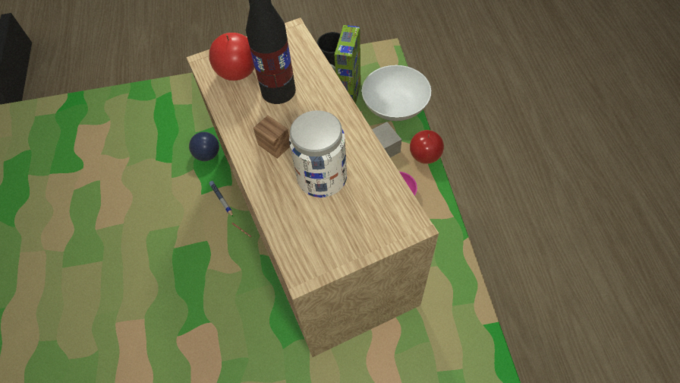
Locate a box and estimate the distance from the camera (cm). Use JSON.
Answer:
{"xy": [349, 60], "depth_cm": 112.6}

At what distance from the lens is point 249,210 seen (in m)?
1.135

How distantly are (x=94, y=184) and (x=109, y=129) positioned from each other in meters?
0.157

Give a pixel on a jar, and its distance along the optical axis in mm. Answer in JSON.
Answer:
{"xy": [319, 153], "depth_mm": 698}

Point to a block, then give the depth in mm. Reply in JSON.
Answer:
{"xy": [272, 136], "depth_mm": 803}

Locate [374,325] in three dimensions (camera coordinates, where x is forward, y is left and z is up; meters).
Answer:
(0.984, -0.064, -0.250)

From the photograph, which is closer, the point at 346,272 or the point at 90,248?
the point at 346,272

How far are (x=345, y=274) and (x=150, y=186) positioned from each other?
0.642m

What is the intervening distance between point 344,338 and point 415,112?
0.529 meters

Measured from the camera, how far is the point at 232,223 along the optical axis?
1122 mm

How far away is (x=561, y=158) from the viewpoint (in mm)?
2297

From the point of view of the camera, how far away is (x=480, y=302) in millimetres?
1012

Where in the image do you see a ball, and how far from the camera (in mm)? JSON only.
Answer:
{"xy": [203, 146], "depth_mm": 1162}

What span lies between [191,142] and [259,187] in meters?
0.427

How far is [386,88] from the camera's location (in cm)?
129.4

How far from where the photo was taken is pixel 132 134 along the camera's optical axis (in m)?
1.266

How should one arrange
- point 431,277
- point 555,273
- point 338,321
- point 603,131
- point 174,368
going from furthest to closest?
point 603,131
point 555,273
point 431,277
point 174,368
point 338,321

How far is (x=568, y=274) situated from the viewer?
201.8cm

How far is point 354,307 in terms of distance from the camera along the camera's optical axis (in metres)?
0.851

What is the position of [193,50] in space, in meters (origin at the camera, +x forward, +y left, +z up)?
(2.749, 0.765, 0.734)

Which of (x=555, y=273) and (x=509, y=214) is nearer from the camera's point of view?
(x=555, y=273)
